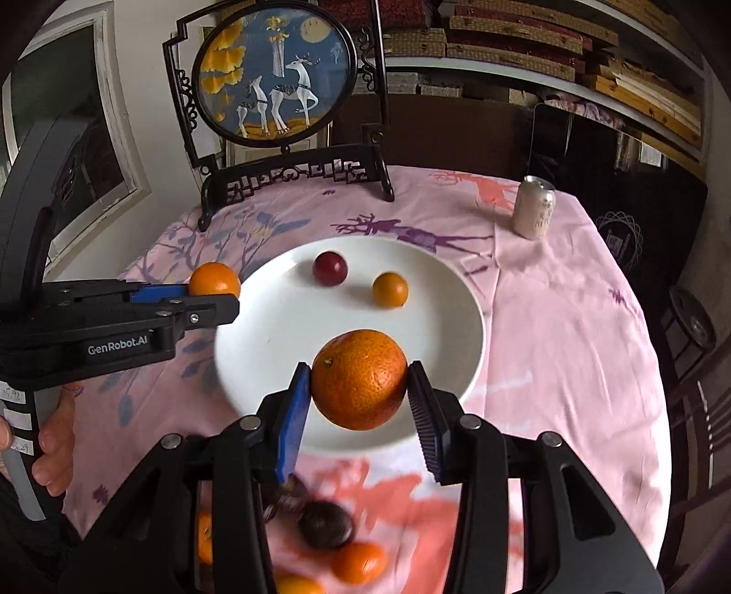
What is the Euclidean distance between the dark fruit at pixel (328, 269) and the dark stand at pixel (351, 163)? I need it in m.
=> ~0.321 m
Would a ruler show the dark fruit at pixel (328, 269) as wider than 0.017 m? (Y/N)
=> Y
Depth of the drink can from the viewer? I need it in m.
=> ~0.335 m
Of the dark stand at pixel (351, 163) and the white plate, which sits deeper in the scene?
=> The dark stand
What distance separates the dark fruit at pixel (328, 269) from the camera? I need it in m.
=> ~0.307 m
